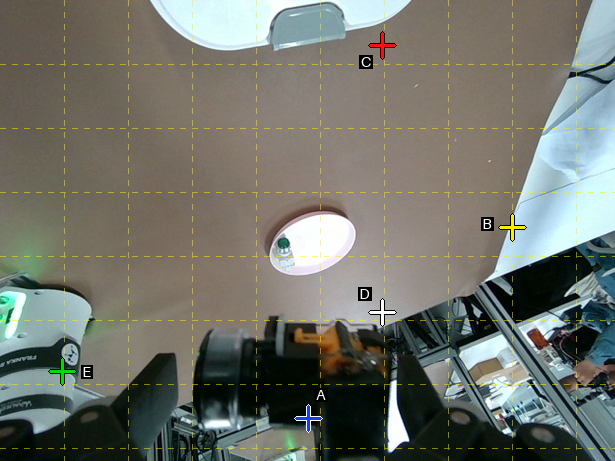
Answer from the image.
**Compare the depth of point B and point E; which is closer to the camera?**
point E

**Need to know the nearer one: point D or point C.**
point C

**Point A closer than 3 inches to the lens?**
No

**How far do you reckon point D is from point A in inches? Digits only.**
40.9

